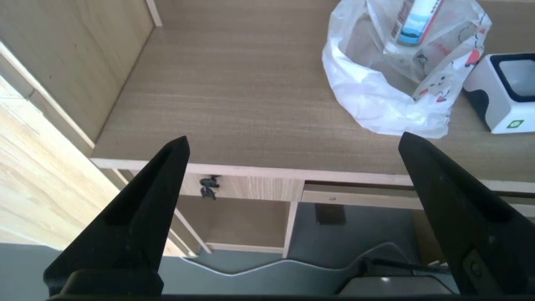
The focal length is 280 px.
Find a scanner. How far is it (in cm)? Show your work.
Position in the image: (506, 95)
Edge pixels: (498, 53), (498, 134)
Apparent span = 134 - 53 = 81 px
Actual span ≈ 12.4 cm
Depth = focal length * actual span / apparent span = 280 * 12.4 / 81 = 42.9 cm
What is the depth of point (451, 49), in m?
0.466
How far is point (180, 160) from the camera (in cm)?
11.9
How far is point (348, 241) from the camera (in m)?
1.027
